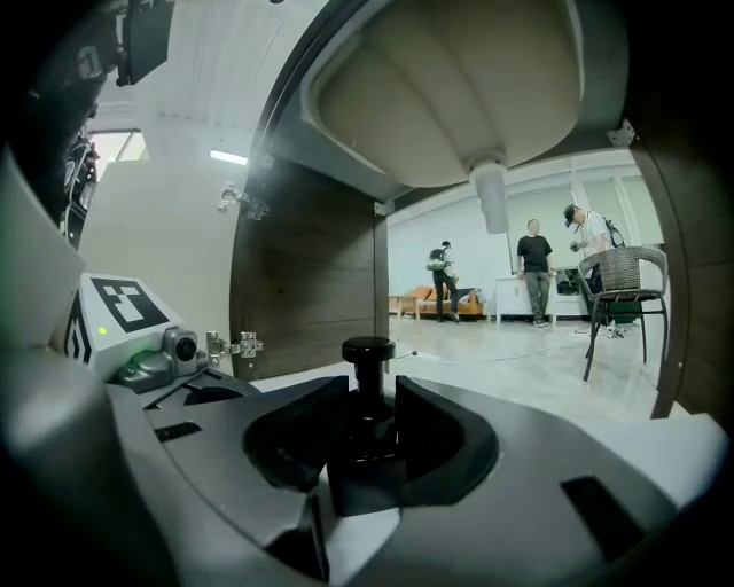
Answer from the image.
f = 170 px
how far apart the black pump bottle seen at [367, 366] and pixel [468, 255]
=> I'd say 400 centimeters.
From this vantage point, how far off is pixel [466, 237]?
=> 339 centimeters from the camera.
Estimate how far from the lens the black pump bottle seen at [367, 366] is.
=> 10 centimeters, roughly.
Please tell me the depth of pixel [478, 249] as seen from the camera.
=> That's 321 centimeters.
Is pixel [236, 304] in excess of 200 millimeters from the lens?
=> yes
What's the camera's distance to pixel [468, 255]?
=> About 336 centimeters from the camera.
